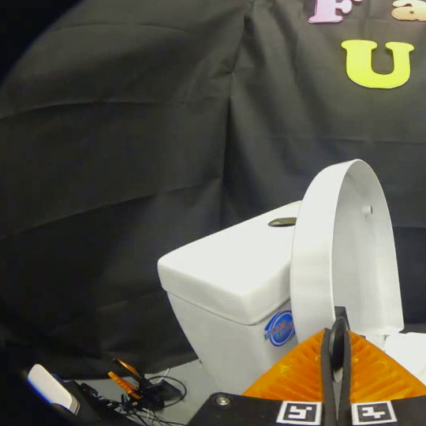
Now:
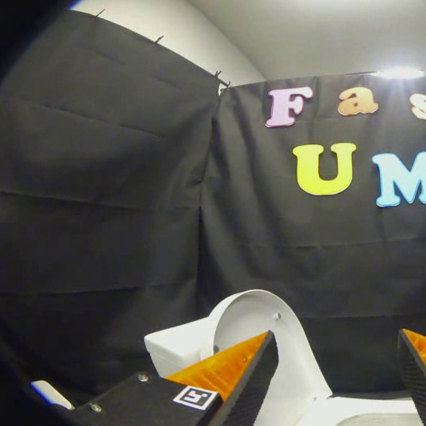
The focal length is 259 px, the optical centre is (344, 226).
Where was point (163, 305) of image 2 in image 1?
[181, 215]
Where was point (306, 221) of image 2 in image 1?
[355, 113]
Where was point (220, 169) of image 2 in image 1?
[254, 59]
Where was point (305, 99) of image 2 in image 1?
[354, 2]
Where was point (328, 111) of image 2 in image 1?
[381, 14]
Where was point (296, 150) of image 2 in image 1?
[345, 43]
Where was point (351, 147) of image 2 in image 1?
[408, 46]
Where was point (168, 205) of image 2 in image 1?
[191, 98]
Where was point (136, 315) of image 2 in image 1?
[146, 232]
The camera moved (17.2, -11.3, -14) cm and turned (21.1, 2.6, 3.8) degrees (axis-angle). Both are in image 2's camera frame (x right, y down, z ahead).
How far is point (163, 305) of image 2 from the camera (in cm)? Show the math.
In image 1: (181, 215)
Lens distortion: too large to triangulate
Depth by eye ≈ 91.2 cm
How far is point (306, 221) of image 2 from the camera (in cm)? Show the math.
In image 1: (355, 113)
Lens distortion: too large to triangulate
Depth by eye ≈ 128.0 cm
